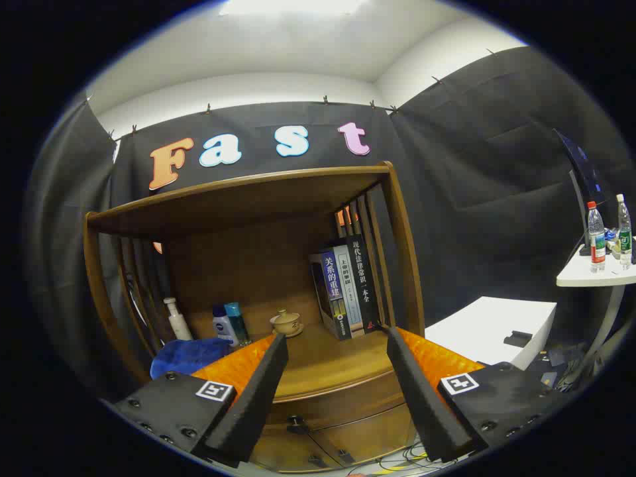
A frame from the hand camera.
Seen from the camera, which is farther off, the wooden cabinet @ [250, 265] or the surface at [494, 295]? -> the surface at [494, 295]
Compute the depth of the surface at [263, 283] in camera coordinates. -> 64.7 cm
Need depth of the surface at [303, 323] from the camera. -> 66.1 cm
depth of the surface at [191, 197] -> 32.6 cm
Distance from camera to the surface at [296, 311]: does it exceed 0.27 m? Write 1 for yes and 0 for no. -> 1
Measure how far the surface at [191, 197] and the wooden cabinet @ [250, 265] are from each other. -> 36.4 cm
